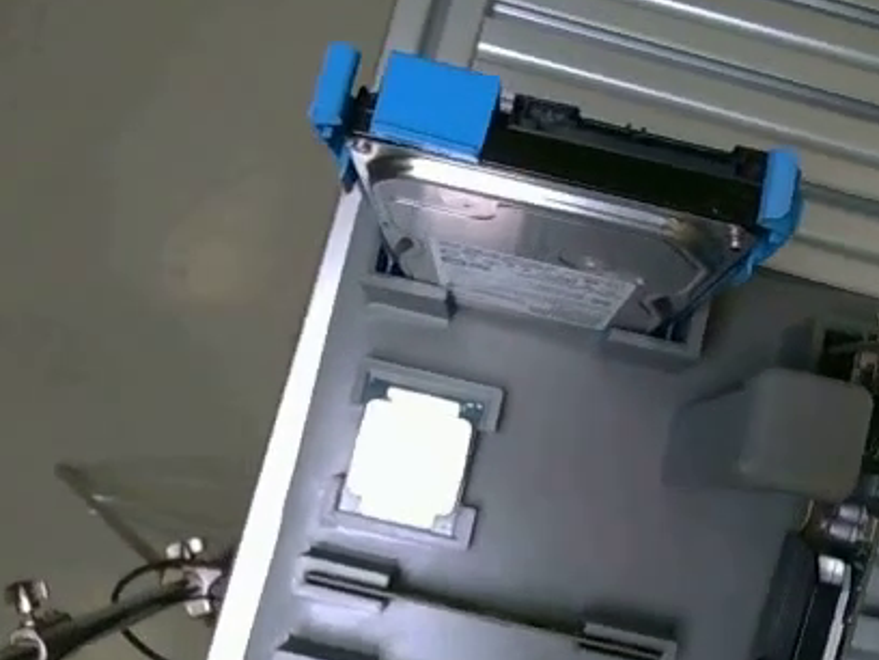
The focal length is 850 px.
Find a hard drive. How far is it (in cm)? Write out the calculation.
Pixel: (526, 205)
Edge pixels: (338, 155), (760, 263)
Apparent size = √((760 - 338)² + (263 - 155)²) = 436 px
Real size ≈ 11.0 cm
Distance from the camera = focal length · real size / apparent size = 850 · 11.0 / 436 = 21.4 cm
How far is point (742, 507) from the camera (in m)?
0.339
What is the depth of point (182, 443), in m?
1.198
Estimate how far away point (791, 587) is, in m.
0.280
